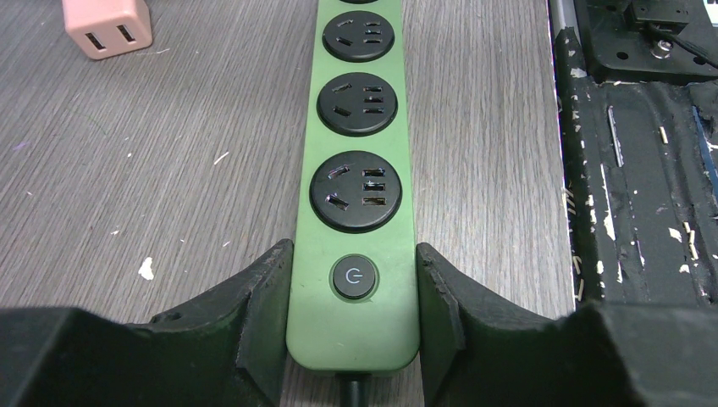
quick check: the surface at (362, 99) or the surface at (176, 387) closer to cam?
surface at (176, 387)

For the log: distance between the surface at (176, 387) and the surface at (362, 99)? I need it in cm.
13.3

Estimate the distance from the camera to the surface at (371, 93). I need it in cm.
16.5

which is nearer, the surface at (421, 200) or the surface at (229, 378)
surface at (229, 378)

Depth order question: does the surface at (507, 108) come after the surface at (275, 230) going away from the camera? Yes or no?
yes

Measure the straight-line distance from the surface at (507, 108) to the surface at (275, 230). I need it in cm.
14.1

